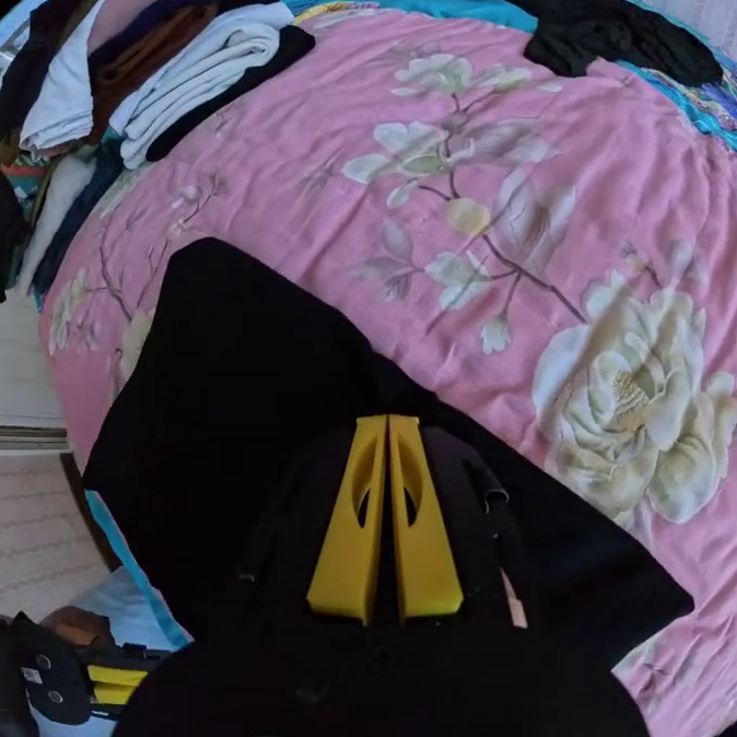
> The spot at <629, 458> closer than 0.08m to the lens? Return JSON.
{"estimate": false}
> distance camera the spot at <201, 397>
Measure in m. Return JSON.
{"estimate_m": 0.232}
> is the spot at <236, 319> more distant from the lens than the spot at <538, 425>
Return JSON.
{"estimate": true}
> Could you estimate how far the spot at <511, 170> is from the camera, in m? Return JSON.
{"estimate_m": 0.219}
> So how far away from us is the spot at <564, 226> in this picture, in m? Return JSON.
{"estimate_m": 0.198}
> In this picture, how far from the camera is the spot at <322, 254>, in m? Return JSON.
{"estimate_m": 0.250}
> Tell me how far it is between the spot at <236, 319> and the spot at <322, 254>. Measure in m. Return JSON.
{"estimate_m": 0.087}
